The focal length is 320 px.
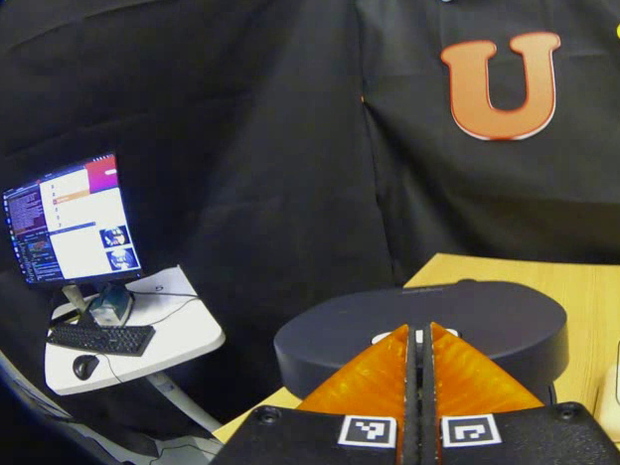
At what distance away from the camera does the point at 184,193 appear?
85.1 cm

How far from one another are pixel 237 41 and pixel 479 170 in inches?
29.88

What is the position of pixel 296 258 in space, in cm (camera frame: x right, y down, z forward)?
(-4.3, 9.0, 95.9)

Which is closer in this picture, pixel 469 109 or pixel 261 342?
pixel 469 109

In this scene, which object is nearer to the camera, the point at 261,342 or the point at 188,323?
the point at 188,323

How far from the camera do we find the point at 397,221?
2.975 ft

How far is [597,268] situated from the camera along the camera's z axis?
46.8 centimetres

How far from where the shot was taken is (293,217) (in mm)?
921

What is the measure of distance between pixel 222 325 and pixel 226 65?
856 mm

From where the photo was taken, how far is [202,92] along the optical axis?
749 millimetres

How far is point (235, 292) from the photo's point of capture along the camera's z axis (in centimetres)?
95.8

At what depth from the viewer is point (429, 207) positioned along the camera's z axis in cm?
80.7

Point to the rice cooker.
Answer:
(493, 322)

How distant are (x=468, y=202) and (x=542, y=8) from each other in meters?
0.57

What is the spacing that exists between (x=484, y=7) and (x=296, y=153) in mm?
667

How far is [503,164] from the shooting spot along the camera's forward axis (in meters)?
0.58

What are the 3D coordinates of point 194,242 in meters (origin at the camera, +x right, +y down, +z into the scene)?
(-0.348, 0.042, 0.897)

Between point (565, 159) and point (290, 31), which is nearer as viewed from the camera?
point (565, 159)
